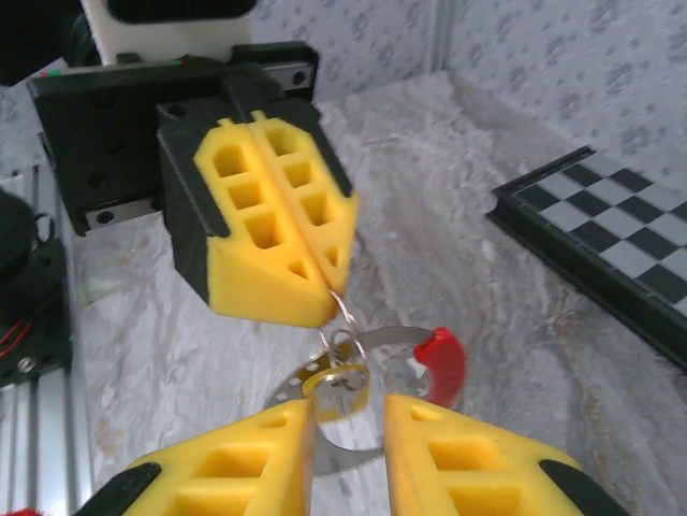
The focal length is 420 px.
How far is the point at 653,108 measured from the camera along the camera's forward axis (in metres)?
0.551

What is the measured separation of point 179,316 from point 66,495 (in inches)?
7.04

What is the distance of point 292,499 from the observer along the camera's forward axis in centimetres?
6.5

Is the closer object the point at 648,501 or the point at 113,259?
the point at 648,501

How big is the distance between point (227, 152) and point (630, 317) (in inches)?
17.36

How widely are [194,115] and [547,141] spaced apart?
2.153 ft

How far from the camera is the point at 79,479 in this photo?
0.342 m

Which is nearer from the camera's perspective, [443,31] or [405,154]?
[405,154]

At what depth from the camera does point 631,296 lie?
0.404 m

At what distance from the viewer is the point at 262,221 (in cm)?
12.0

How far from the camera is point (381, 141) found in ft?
2.200

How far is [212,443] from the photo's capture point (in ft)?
0.234

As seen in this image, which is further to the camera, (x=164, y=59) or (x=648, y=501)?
(x=648, y=501)

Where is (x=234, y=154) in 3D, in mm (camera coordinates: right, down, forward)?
(-33, -31, 126)

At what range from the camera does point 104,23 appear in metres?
0.123

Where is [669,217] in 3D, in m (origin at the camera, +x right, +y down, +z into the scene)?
(0.366, -0.046, 0.468)

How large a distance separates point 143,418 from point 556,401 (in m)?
0.371

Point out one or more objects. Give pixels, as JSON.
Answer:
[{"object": "keyring", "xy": [393, 335]}]
